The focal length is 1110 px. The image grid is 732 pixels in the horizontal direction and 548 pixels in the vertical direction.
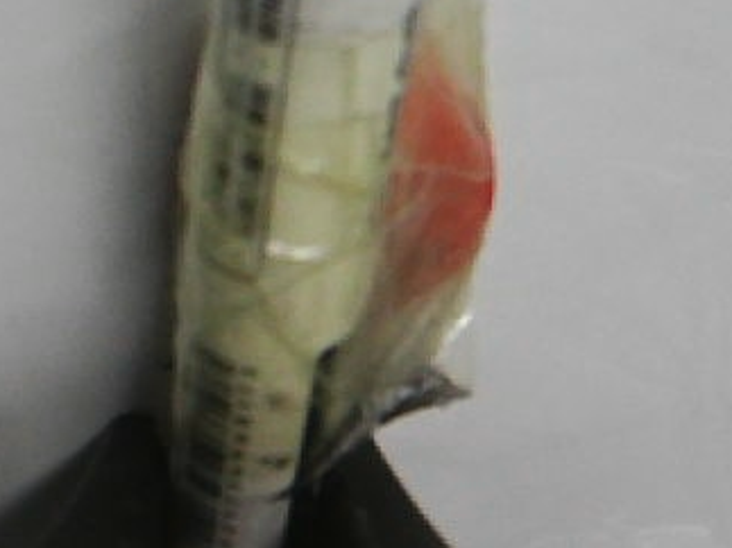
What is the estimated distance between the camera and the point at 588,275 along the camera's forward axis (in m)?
0.125

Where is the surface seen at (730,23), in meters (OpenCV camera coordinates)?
(0.037, -0.026, 0.117)

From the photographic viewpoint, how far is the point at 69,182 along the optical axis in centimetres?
10.4

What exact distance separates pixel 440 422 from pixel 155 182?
0.044 m

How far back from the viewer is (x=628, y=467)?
13.9 cm

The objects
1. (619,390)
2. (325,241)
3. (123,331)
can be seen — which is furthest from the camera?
(619,390)

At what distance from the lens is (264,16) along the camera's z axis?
8.0 cm

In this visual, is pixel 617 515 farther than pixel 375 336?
Yes

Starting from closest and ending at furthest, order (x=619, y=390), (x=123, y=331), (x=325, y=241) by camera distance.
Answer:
1. (x=325, y=241)
2. (x=123, y=331)
3. (x=619, y=390)

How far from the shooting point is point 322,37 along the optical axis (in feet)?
0.264

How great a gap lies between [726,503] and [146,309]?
78 millimetres

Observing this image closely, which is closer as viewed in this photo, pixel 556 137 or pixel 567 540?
pixel 556 137

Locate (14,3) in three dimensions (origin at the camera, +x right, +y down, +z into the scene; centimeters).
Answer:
(-3.1, -2.4, 9.6)

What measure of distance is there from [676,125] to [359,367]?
0.044 m

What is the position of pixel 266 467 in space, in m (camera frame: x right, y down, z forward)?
(-0.009, 0.017, 0.099)

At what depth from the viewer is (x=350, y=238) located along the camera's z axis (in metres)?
0.090

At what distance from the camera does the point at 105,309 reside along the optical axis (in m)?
0.111

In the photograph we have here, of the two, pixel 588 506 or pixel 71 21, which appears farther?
pixel 588 506

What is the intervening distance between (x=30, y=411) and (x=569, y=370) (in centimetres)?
6.0

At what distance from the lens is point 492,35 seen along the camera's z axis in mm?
110

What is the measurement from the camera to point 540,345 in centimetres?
12.8
